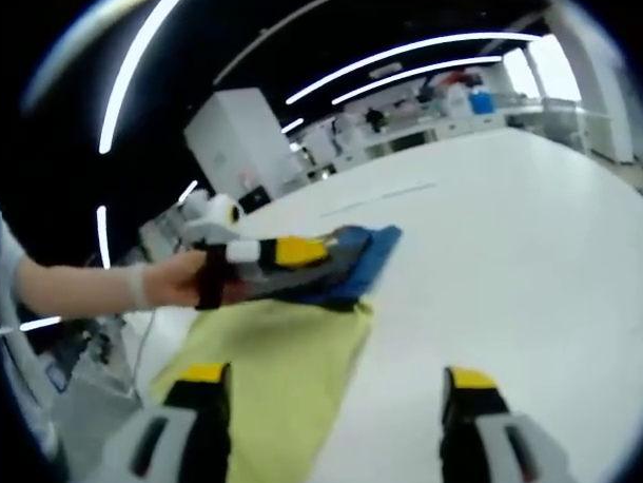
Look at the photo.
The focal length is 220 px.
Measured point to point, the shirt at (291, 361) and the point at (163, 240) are 6.072 metres apart.
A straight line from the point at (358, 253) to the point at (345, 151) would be 2.354 metres long.
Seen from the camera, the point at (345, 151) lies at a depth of 2.377 metres.
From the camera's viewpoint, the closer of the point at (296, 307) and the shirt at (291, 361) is the shirt at (291, 361).
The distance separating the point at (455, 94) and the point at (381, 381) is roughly 2.618 metres.
